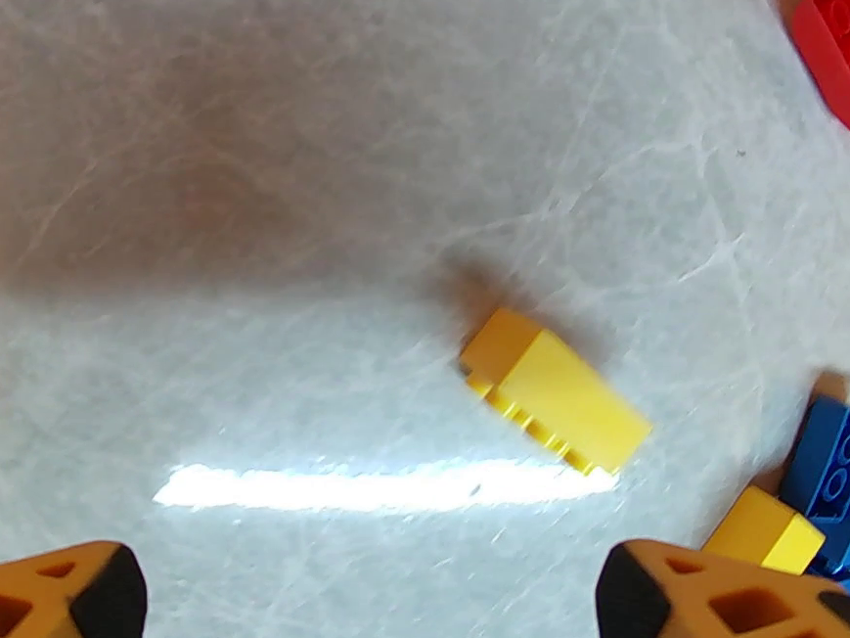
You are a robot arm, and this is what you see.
(1) Do we move right or left to line up with the yellow brick near 764,532?
Solution: Going by the photo, right.
(2) Lateral offset direction of the blue lego near 829,456 relative to the TCP: left or right?
Solution: Going by the photo, right.
(3) Move the end effector until it points at the red lego near 842,52 — how far in each direction, sideways and vertical?
Solution: 0.189m right and 0.064m up.
(4) Up-down offset from the TCP line to the yellow brick near 764,532, per the wrist camera?
Solution: It's 0.096m down.
